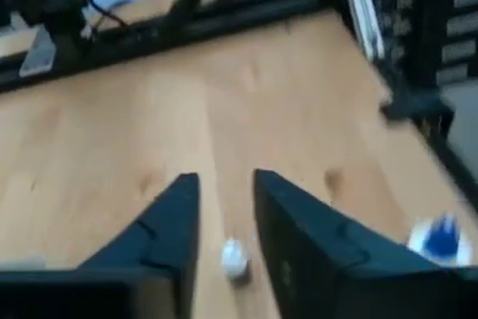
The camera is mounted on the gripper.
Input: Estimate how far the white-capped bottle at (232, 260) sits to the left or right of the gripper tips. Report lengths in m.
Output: Right 0.021 m
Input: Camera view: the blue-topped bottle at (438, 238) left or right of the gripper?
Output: Right
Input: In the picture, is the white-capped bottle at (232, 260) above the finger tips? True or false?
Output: False
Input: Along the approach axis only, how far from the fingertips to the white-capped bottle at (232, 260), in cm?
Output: 12.3 cm
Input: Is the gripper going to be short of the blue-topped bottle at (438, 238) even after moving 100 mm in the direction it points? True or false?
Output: False
